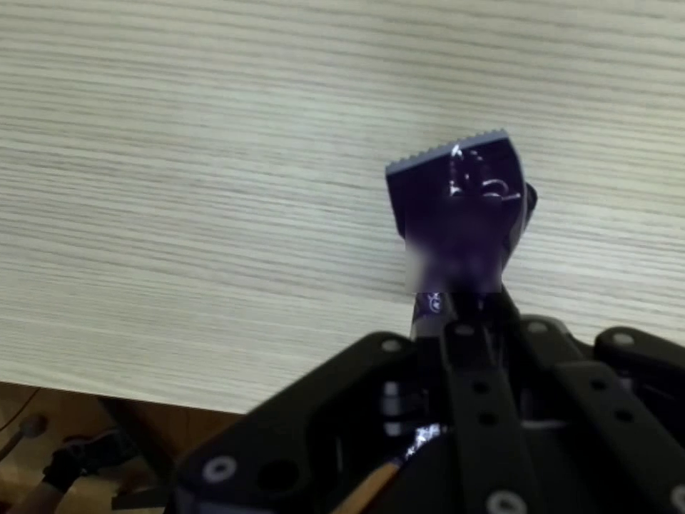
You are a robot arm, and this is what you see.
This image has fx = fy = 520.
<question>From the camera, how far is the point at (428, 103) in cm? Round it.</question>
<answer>21 cm</answer>
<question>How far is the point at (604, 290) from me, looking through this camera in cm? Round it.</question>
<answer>24 cm</answer>
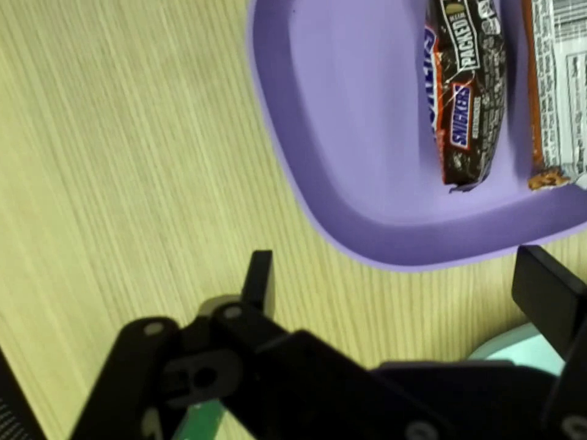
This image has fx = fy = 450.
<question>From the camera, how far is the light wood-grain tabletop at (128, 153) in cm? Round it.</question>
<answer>27 cm</answer>
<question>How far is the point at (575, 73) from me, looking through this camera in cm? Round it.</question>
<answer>19 cm</answer>
